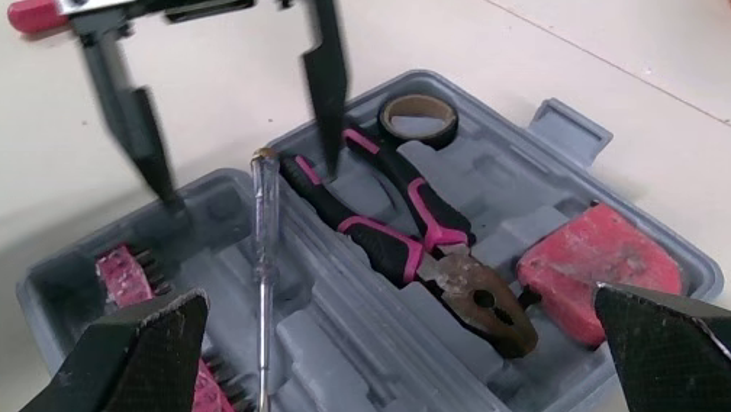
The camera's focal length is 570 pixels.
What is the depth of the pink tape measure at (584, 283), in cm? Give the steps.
Real span: about 5.6 cm
Edge pixels: (544, 310), (653, 239)
Apparent span = sqrt((653 - 544)^2 + (310 - 239)^2) = 130 px
Depth = focal length * real span / apparent span = 570 * 5.6 / 130 = 24.6 cm
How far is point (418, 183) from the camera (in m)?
0.28
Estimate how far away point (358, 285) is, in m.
0.25
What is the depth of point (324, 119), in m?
0.22
